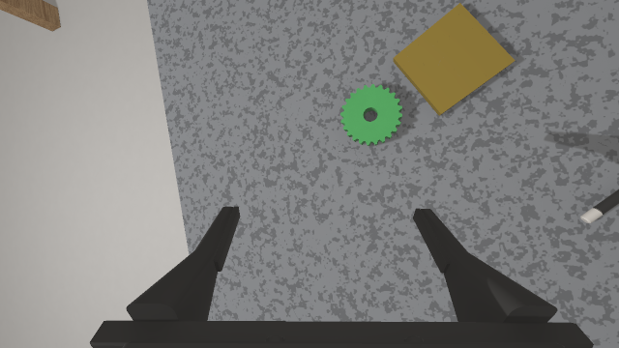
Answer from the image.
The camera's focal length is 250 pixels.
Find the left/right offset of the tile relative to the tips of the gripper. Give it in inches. right: 4.6
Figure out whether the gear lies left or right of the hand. right
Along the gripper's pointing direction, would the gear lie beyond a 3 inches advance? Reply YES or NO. YES
